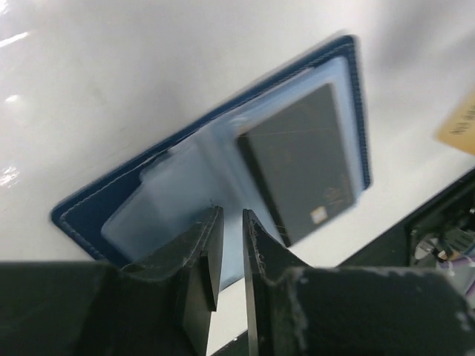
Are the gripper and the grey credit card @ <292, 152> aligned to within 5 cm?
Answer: Yes
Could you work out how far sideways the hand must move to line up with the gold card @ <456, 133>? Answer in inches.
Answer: Right: 3.7 in
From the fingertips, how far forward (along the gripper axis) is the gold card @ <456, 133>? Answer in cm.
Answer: 1.1 cm
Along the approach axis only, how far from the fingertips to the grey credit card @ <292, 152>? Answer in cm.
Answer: 2.2 cm
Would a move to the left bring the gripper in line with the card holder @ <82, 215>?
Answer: Yes
